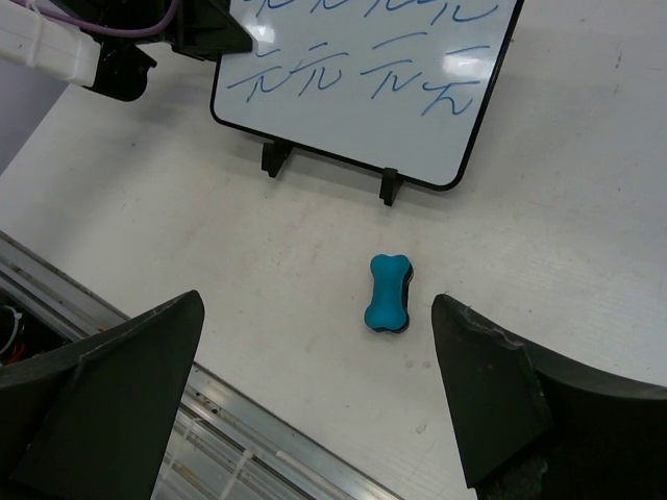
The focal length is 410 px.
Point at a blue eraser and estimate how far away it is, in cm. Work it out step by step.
Location: (392, 273)
Edge pixels: (385, 330), (391, 257)
Apparent size = √((391 - 385)² + (330 - 257)²) = 73 px
Real size ≈ 7.0 cm
Depth = focal length × real size / apparent size = 410 × 7.0 / 73 = 39.3 cm
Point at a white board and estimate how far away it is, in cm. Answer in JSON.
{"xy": [376, 83], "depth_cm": 39.3}
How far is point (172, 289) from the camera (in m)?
0.487
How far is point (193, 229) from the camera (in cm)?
51.0
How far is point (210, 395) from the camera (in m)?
0.424
